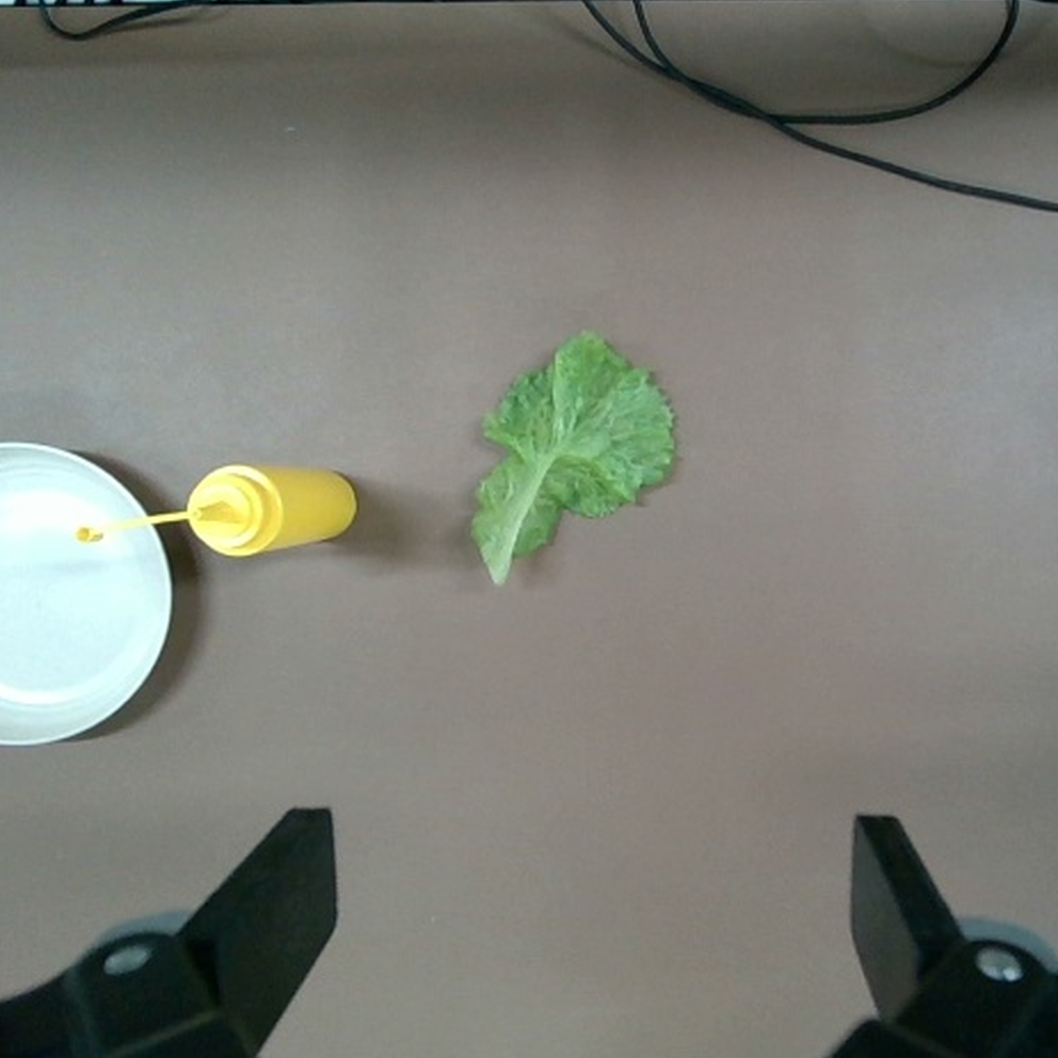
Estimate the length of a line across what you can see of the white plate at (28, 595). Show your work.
Actual span ≈ 19.5 cm
Edge pixels: (47, 446), (47, 743)
Span in the image = 743 − 446 = 297 px
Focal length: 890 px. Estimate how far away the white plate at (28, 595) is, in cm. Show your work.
Depth = focal length × actual span / span in the image = 890 × 19.5 / 297 = 58.4 cm
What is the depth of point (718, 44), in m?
0.603
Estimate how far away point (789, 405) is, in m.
0.612
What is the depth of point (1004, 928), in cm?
61.1
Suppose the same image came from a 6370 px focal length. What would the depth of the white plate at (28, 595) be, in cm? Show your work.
Depth = focal length × actual span / span in the image = 6370 × 19.5 / 297 = 418.2 cm
